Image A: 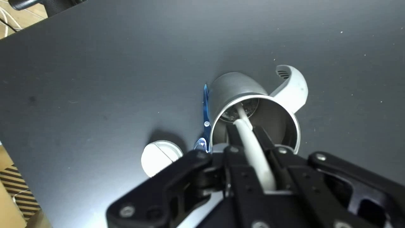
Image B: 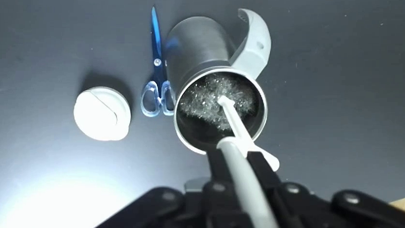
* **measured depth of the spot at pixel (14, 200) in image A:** 1.186 meters
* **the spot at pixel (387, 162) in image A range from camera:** 0.464 meters
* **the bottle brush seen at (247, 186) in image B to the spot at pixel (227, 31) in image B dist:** 0.413 meters
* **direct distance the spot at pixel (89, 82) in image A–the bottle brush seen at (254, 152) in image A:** 0.408 meters
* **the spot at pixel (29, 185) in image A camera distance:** 0.512 meters
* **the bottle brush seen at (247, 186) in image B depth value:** 0.138 meters
